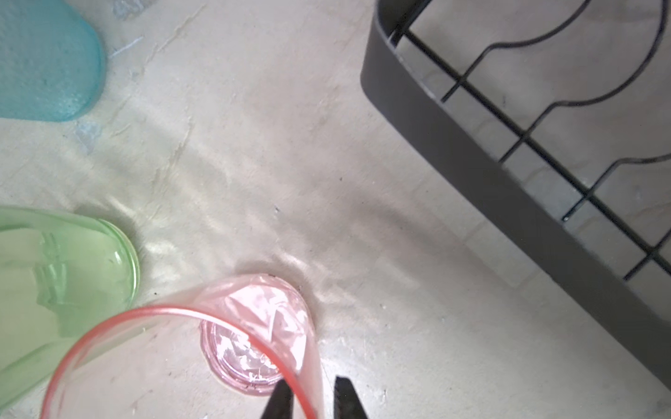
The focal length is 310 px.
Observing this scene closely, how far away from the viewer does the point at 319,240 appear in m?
0.174

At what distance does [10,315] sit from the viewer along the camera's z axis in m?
0.094

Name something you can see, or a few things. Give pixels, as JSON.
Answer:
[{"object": "peach-pink cup", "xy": [259, 315]}]

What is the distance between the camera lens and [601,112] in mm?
163

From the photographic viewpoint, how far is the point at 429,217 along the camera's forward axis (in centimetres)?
17.3

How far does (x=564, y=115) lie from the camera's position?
0.163 m

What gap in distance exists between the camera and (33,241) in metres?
0.113

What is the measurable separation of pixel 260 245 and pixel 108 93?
119 mm

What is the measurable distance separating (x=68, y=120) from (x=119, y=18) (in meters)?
0.062

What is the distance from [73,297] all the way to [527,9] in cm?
24.2

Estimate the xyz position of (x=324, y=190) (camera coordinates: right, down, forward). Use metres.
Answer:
(-0.007, -0.010, 0.173)

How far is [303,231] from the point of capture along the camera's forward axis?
6.86 inches

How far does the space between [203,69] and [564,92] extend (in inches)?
7.29

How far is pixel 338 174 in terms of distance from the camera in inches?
6.82

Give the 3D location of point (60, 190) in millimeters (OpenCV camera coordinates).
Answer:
(-163, -11, 175)
